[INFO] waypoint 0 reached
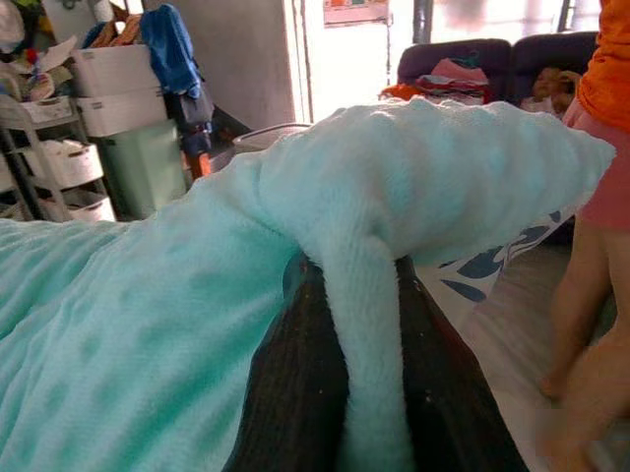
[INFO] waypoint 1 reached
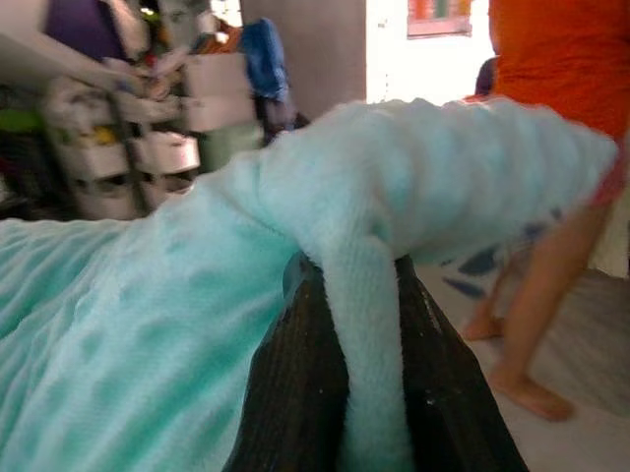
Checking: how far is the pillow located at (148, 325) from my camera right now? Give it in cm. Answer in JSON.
{"answer_cm": 10.1}

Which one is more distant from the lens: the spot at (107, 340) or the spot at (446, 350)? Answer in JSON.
{"answer": "spot at (107, 340)"}

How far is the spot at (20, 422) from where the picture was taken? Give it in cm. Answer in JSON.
{"answer_cm": 10.5}

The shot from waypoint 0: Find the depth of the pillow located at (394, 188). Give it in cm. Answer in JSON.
{"answer_cm": 8.8}

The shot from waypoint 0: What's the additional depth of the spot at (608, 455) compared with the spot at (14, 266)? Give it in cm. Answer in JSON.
{"answer_cm": 70.5}

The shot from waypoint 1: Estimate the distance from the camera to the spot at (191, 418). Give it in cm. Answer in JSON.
{"answer_cm": 8.7}

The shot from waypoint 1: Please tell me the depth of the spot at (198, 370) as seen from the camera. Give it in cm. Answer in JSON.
{"answer_cm": 9.3}

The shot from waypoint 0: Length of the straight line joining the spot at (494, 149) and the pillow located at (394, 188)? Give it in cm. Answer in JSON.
{"answer_cm": 4.6}

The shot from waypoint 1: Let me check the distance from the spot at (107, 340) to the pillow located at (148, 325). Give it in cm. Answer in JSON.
{"answer_cm": 1.3}

